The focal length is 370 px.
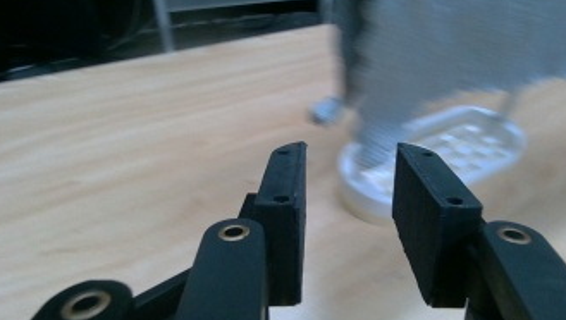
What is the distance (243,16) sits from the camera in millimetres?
2099

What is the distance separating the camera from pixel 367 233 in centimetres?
25.2

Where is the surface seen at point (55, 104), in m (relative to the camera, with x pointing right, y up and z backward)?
(-0.210, 0.052, -0.365)

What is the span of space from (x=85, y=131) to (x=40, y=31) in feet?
4.834

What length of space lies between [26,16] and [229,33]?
2.772ft

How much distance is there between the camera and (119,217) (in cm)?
26.4

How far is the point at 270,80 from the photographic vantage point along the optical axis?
0.401 meters

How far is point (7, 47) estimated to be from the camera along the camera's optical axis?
1690 millimetres

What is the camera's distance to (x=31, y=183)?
0.289 metres

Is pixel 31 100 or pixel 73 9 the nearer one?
pixel 31 100

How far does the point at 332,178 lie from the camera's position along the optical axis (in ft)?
0.955

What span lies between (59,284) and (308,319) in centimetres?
14.5

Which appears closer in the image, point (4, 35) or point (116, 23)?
point (4, 35)

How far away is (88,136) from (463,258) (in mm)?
327

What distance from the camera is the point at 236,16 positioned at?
6.833 feet

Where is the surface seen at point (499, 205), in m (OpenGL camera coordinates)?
(0.163, -0.034, -0.268)

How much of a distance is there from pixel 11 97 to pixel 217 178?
0.232 meters

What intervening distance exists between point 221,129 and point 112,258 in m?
0.140

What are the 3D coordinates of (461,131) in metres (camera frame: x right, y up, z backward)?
(0.157, 0.025, -0.314)

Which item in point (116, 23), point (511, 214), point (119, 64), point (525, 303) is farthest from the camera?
point (116, 23)

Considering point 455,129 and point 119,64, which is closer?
point 455,129

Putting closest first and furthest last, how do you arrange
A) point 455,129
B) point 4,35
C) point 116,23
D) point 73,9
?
point 455,129
point 73,9
point 4,35
point 116,23

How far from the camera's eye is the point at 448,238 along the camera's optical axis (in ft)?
0.231
